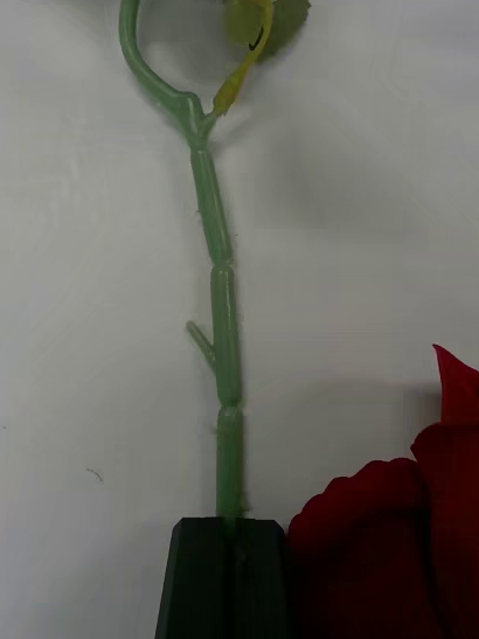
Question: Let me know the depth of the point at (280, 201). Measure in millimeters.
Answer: About 118 millimeters from the camera.

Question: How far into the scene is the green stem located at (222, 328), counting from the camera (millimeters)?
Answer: 113 millimeters or so.

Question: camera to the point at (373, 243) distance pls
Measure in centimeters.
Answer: About 11.9 centimeters from the camera.

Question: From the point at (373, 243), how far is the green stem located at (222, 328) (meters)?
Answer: Around 0.045 meters, point to point.

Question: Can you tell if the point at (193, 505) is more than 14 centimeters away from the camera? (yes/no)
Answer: No

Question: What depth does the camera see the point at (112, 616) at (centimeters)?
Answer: Maybe 10.4 centimeters.

